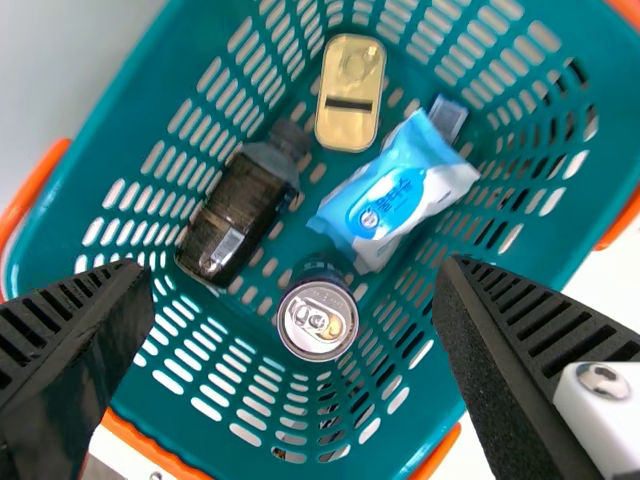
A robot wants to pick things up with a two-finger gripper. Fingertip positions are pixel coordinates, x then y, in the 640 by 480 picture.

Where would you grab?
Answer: [[306, 91], [384, 105]]

